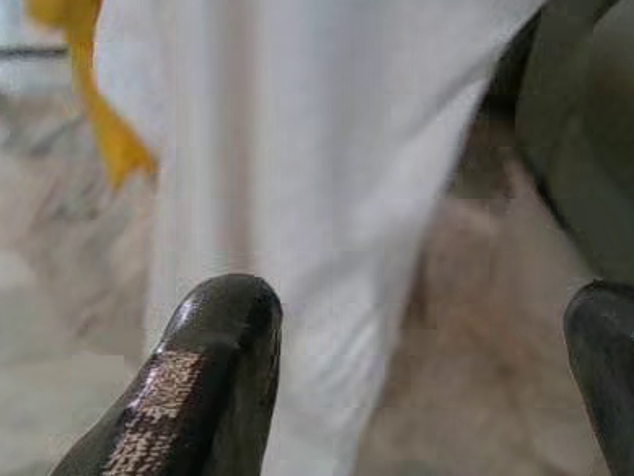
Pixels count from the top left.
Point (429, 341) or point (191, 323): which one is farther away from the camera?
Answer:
Point (429, 341)
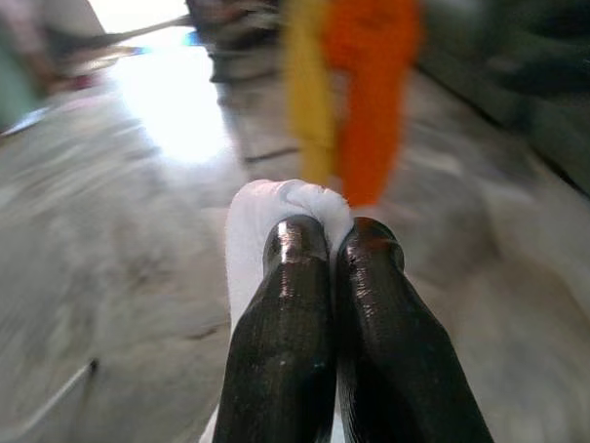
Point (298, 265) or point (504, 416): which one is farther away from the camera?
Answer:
Point (504, 416)
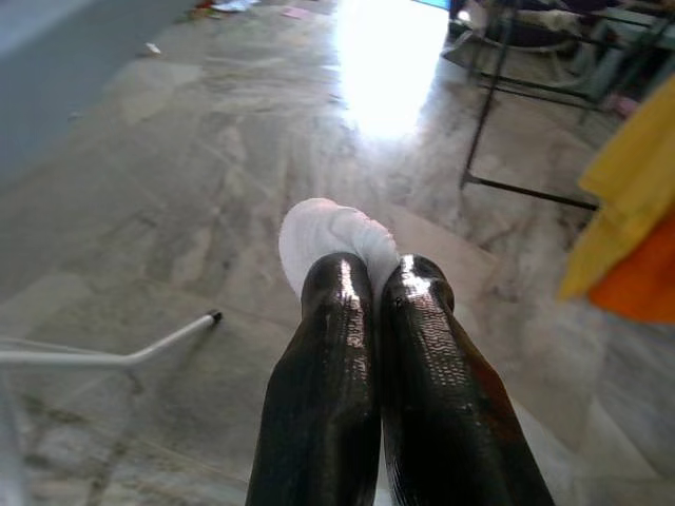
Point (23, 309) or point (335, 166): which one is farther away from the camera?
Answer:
Point (335, 166)
